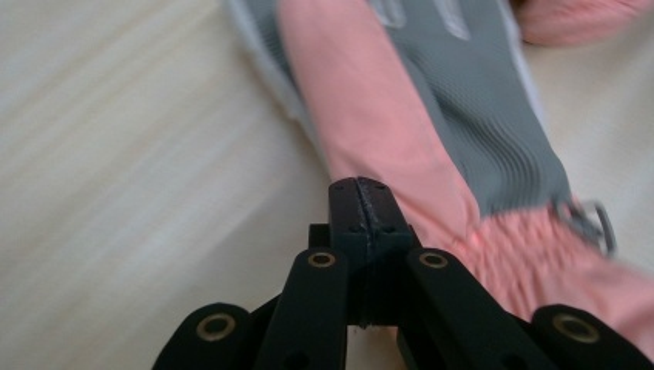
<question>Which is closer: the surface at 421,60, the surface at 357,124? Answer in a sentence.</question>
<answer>I'd say the surface at 357,124.</answer>
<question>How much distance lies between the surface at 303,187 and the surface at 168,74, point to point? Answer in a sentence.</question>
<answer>My estimate is 8.3 cm.</answer>
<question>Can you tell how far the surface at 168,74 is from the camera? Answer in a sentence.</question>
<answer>It's 15.6 cm away.</answer>
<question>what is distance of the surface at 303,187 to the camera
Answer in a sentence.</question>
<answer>The depth is 14.6 cm.</answer>
